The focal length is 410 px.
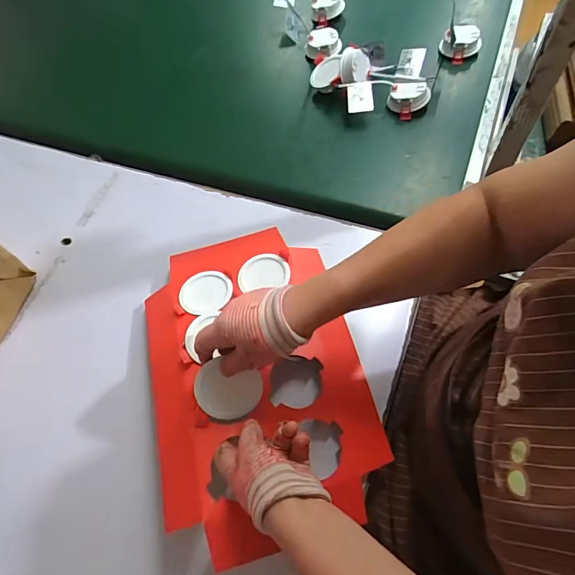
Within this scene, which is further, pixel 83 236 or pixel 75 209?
pixel 75 209

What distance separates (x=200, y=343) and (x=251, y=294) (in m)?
0.074

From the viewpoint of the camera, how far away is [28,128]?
79.0cm

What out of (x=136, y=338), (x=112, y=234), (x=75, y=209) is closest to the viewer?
(x=136, y=338)

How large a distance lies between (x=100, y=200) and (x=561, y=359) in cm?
68.4

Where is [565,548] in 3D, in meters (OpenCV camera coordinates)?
(0.147, 0.138, 0.215)

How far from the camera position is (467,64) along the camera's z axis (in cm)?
76.6

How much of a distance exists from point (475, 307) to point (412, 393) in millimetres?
162

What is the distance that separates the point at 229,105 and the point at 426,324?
527 millimetres

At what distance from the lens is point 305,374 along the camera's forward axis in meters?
0.529

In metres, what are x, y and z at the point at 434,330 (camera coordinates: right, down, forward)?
(0.206, 0.061, 0.572)

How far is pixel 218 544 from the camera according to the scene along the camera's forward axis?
392 mm

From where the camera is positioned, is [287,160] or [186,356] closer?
[186,356]

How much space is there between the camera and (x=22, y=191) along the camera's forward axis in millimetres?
785

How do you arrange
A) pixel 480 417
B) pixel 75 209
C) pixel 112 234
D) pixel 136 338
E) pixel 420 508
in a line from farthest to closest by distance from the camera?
pixel 75 209, pixel 112 234, pixel 136 338, pixel 420 508, pixel 480 417

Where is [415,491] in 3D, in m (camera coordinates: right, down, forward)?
(0.149, 0.237, 0.475)

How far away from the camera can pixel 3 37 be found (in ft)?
3.836

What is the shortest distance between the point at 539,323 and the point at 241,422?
1.007ft

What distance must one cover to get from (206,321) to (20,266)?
30.9 cm

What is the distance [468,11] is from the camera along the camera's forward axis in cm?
83.8

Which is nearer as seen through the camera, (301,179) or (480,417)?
(480,417)

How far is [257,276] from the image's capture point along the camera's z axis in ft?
1.829

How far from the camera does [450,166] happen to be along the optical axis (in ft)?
2.146
